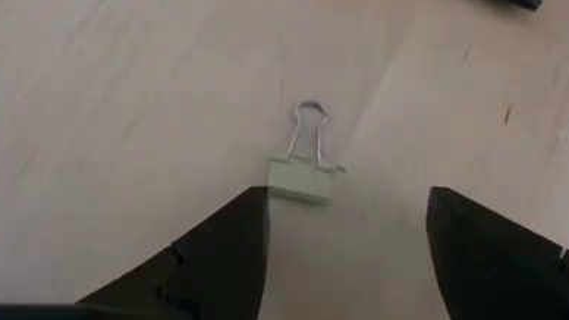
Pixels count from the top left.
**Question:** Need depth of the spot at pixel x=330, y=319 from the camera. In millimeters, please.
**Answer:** It's about 109 mm away.

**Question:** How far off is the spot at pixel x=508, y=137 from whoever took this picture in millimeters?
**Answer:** Roughly 123 mm from the viewpoint.

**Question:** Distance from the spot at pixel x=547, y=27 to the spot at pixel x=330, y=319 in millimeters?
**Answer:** Estimated: 101 mm.

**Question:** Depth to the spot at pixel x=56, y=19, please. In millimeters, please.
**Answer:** About 117 mm from the camera.

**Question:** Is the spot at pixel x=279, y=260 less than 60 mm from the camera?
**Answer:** no

